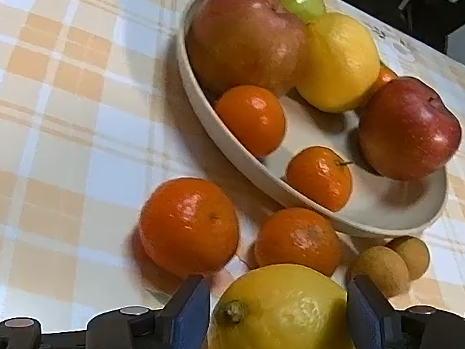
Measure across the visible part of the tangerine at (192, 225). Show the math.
Actual size ≈ 3.8 cm
Opposite edges: (138, 233), (237, 220)
Size in the image = √((237 − 138)² + (233 − 220)²) = 100 px
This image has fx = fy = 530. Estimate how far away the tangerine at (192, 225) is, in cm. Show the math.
Distance = focal length × actual size ÷ size in the image = 530 × 3.8 ÷ 100 = 20.1 cm
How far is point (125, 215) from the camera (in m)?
0.211
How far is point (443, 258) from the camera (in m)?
0.322
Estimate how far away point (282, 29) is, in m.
0.260
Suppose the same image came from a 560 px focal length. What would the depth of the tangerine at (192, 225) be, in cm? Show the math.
Distance = focal length × actual size ÷ size in the image = 560 × 3.8 ÷ 100 = 21.3 cm
